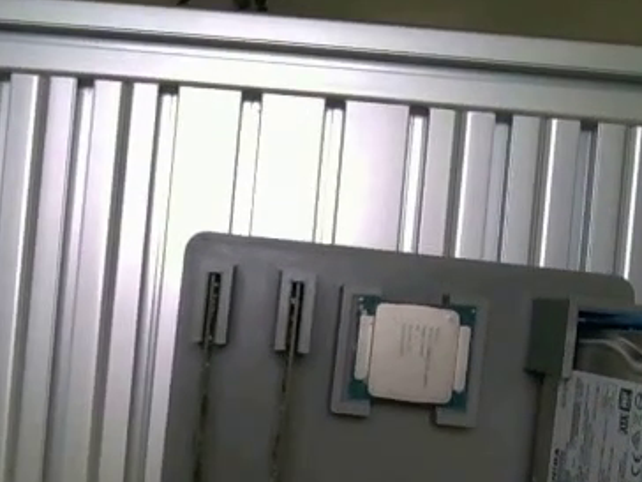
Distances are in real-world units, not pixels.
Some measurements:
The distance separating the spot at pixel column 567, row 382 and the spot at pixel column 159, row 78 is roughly 0.228 m.
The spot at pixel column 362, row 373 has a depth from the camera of 0.308 m.
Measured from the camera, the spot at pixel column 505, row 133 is 0.349 m away.
